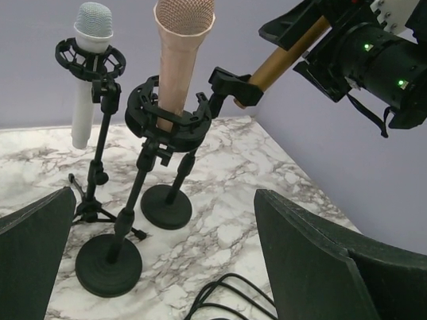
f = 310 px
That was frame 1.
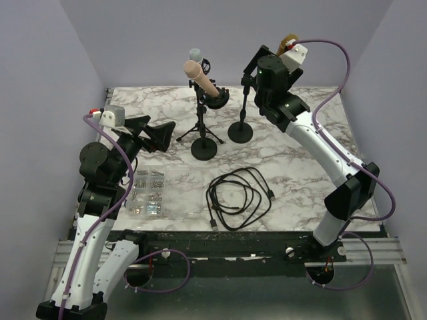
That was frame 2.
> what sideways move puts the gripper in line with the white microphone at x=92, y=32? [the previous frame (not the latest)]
Estimate: 10.2 centimetres left.
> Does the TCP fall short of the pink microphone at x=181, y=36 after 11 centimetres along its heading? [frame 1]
Yes.
